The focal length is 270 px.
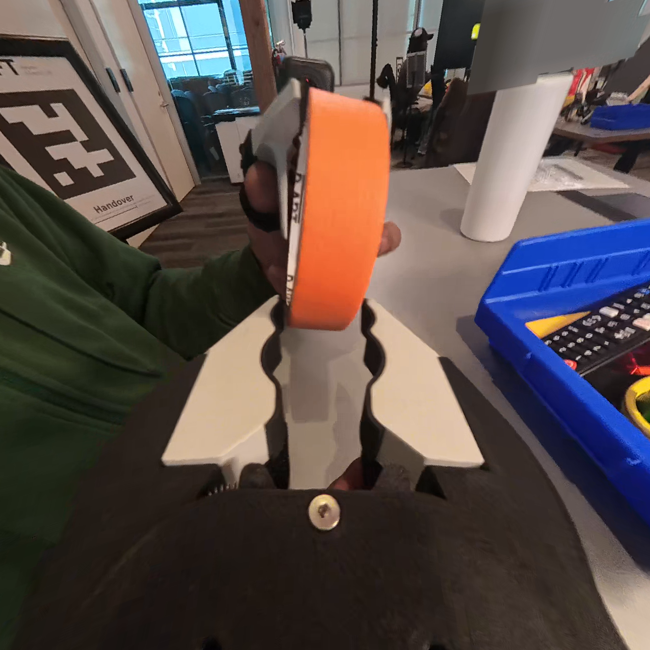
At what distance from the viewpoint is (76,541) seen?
4.9 centimetres

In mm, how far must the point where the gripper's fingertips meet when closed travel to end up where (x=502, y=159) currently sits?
355

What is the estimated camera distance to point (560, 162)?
0.666 m

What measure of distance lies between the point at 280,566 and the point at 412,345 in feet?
0.247

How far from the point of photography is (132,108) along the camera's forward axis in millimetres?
2610

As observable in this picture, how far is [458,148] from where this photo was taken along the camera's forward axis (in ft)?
5.753

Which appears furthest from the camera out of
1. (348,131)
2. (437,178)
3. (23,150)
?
(437,178)

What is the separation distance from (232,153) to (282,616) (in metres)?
4.266

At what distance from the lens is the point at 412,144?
3844 millimetres

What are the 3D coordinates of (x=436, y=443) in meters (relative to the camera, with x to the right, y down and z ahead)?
(0.027, 0.029, 0.067)

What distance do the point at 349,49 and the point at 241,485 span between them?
6.847 m

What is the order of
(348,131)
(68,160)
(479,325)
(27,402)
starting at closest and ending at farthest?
(348,131) < (27,402) < (479,325) < (68,160)

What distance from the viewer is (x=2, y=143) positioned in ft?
1.342

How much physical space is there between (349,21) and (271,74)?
12.825 ft

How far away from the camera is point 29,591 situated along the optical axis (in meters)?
0.148

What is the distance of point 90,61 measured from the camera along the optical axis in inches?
86.16

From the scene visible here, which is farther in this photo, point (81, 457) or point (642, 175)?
point (642, 175)

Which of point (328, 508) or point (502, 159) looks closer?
point (328, 508)

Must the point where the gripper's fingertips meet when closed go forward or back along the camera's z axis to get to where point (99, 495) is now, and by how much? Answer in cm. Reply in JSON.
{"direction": "back", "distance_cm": 9.7}

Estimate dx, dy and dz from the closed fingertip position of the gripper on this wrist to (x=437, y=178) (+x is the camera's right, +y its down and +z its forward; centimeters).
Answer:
(26.7, -33.0, 49.0)

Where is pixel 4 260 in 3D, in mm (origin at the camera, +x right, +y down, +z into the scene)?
(-258, -52, 219)

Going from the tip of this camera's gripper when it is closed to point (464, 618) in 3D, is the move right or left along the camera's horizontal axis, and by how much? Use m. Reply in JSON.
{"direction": "right", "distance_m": 0.021}

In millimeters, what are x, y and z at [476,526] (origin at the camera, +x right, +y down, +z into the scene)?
(27, 36, 49)

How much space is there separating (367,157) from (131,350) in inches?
11.33

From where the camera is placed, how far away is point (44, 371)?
196mm

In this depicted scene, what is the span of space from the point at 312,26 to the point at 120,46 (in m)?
3.666

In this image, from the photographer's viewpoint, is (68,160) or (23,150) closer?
(23,150)
